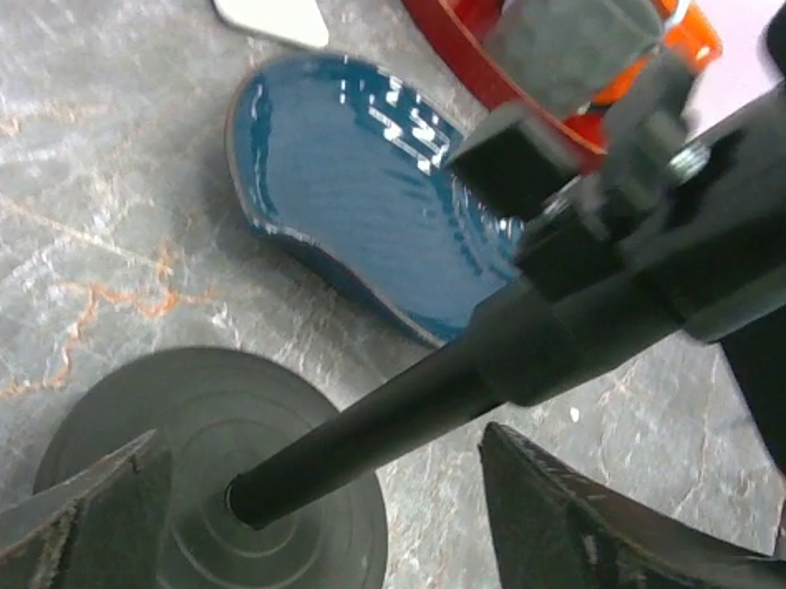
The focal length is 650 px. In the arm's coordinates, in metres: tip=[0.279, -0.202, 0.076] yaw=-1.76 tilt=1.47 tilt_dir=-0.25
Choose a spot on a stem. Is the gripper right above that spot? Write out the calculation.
Stem: pixel (445, 397)
Spot straight below the gripper: (328, 443)
Error right in the image: about 0.007 m
Error up in the image: about -0.003 m
Image right, in the arm's axes = (cos(yaw), sin(yaw)) = (cos(-1.76), sin(-1.76)) = (-0.188, -0.982)
Image up, in the arm's axes = (-sin(yaw), cos(yaw)) = (0.982, -0.188)
Move = error right * image right + error up * image up = 0.007 * (-0.188, -0.982) + (-0.003) * (0.982, -0.188) = (-0.004, -0.006) m
Goal = tip + move = (0.279, -0.202) + (-0.004, -0.006) = (0.275, -0.208) m
Length of the move = sqrt((-0.004)^2 + (-0.006)^2) = 0.007 m
Lined up (within 0.02 m)? 0.007 < 0.02, so yes
